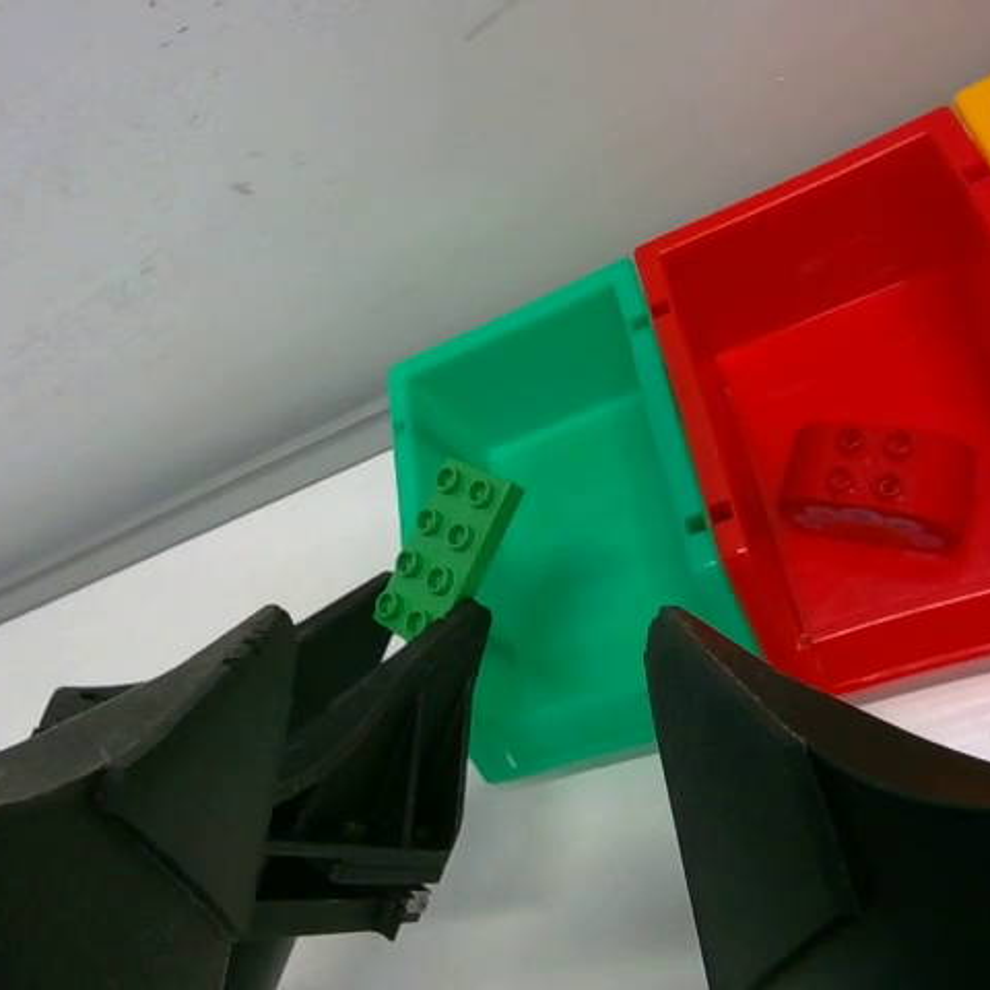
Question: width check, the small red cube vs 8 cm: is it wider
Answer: Nope.

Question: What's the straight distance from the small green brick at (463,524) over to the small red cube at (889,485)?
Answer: 14.6 cm.

